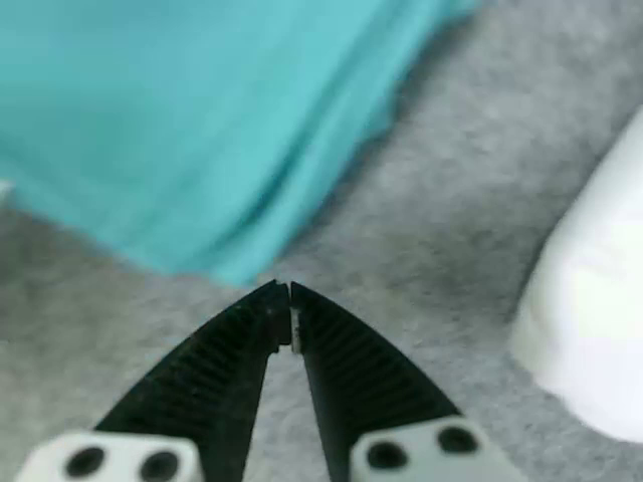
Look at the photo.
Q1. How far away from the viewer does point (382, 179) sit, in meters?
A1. It's 0.124 meters away.

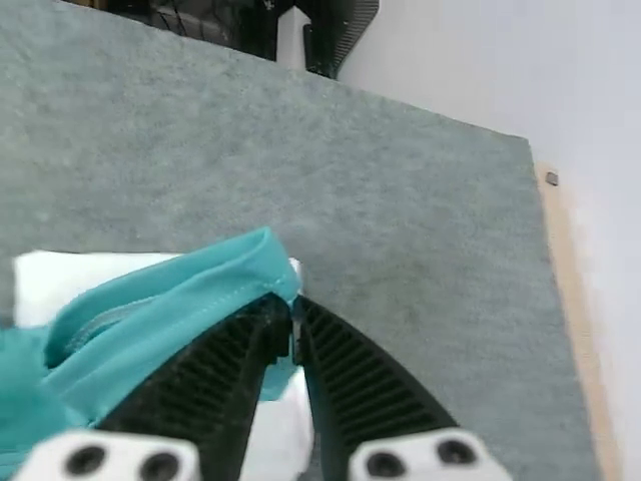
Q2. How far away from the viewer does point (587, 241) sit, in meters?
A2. It's 0.469 meters away.

